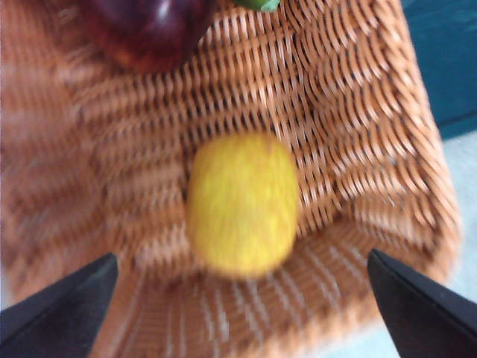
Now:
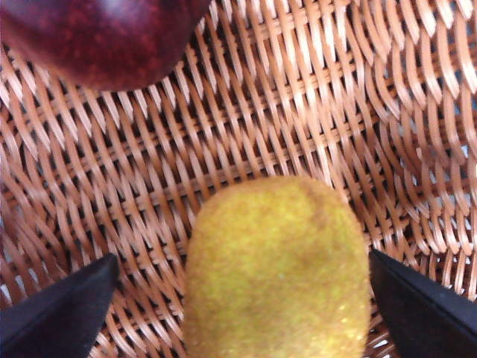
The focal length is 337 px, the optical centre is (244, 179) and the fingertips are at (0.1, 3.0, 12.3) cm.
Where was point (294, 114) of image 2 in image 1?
[258, 100]
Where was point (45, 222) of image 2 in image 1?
[89, 166]
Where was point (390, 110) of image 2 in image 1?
[319, 100]
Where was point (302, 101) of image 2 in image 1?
[263, 92]
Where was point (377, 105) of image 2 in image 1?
[311, 97]
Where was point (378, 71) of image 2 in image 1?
[311, 75]
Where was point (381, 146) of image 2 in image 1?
[315, 125]
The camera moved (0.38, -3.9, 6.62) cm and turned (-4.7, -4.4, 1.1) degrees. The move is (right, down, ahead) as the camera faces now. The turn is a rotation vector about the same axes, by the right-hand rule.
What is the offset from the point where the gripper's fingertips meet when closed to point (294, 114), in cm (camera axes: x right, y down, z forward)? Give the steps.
Match in image 1: (258, 100)
Lens distortion: small
Without the rotation = (258, 100) rotated by (4.7, 4.4, -1.1) degrees = (283, 69)
Disparity in y = 69 - 114 = -45 px
Pixels from centre = 69 - 179 = -110 px
Depth = (focal length * move down - pixels from centre * move ahead) / disparity = (337 * (-3.9) - (-110) * 6.62) / (-45) = (-1314.3 - (-728.2)) / (-45) = -586.1 / (-45) = 13.0 cm
Right of the camera = (x - centre x) * depth / focal length = (294 - 244) * 13.0 / 337 = 1.9 cm
Down from the camera = (y - centre y) * depth / focal length = (114 - 179) * 13.0 / 337 = -2.5 cm
From the fingertips = (right, down, depth) - fingertips = (1.9, -2.5, 13.0) - (0.1, 3.0, 12.3) = (1.8, -5.5, 0.7) cm
Is that point where the fingertips would close? no
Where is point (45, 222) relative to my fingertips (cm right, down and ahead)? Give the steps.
Match in image 1: (89, 166)
Lens distortion: small
Without the rotation = (89, 166) rotated by (4.7, 4.4, -1.1) degrees = (118, 142)
Disparity in y = 142 - 222 = -80 px
Pixels from centre = 142 - 179 = -37 px
Depth = (focal length * move down - pixels from centre * move ahead) / disparity = (337 * (-3.9) - (-37) * 6.62) / (-80) = (-1314.3 - (-244.94)) / (-80) = -1069.36 / (-80) = 13.4 cm
Right of the camera = (x - centre x) * depth / focal length = (45 - 244) * 13.4 / 337 = -7.9 cm
Down from the camera = (y - centre y) * depth / focal length = (222 - 179) * 13.4 / 337 = 1.7 cm
From the fingertips = (right, down, depth) - fingertips = (-7.9, 1.7, 13.4) - (0.1, 3.0, 12.3) = (-8.0, -1.3, 1.1) cm
Is that point where the fingertips would close? no
